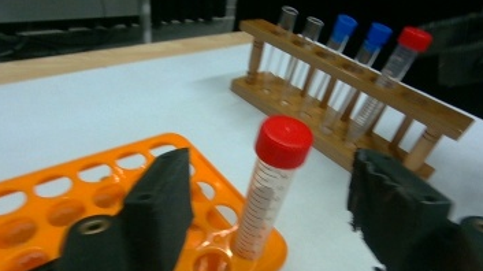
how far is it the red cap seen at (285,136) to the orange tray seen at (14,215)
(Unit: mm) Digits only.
140
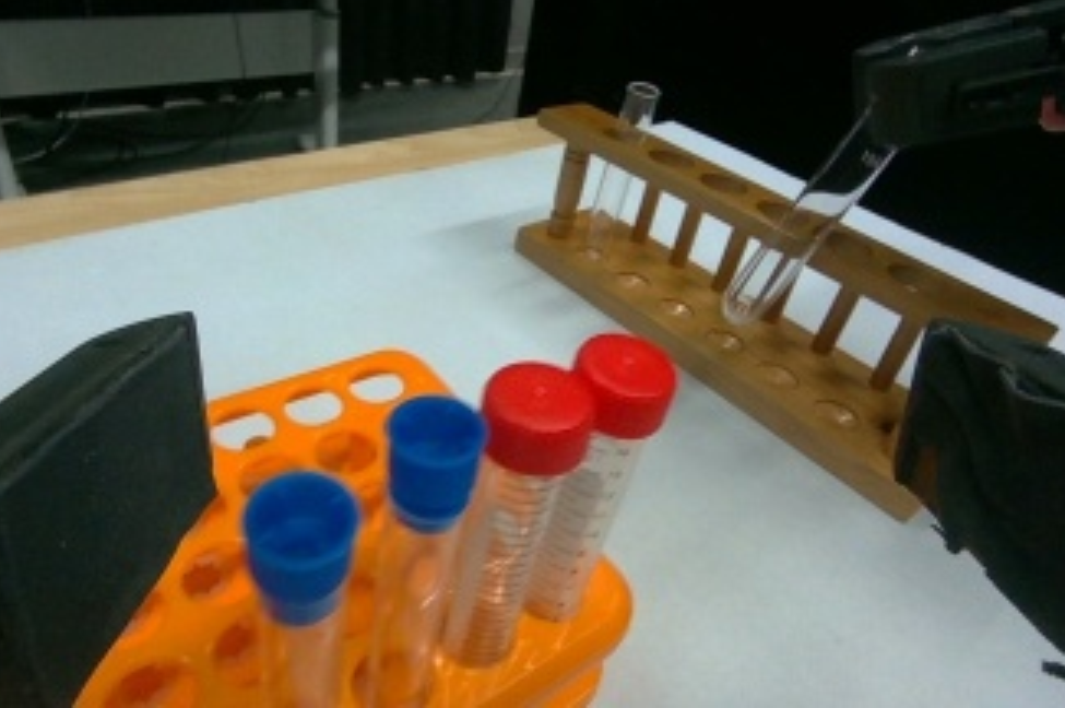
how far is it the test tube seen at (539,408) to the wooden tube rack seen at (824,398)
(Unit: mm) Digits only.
240
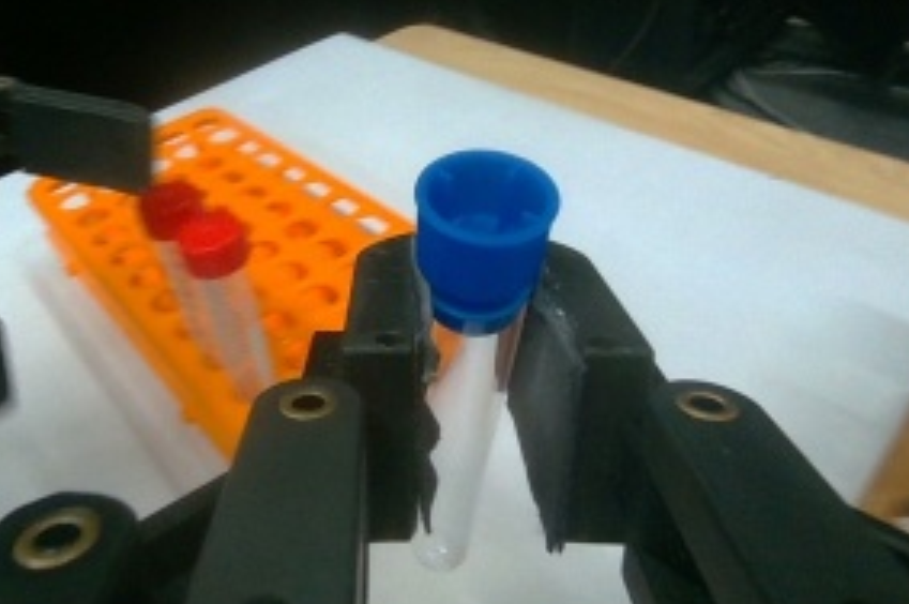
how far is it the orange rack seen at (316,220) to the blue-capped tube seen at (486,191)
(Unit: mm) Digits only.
261
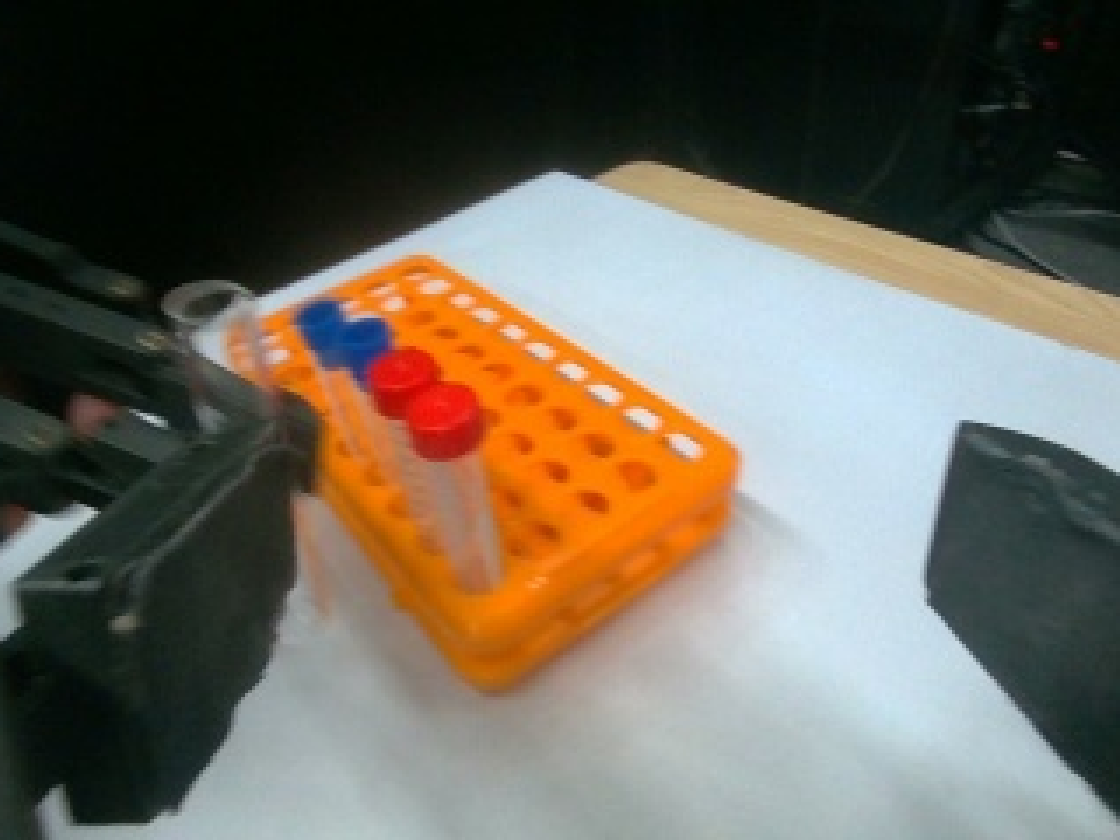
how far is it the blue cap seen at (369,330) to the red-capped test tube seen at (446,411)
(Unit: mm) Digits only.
48
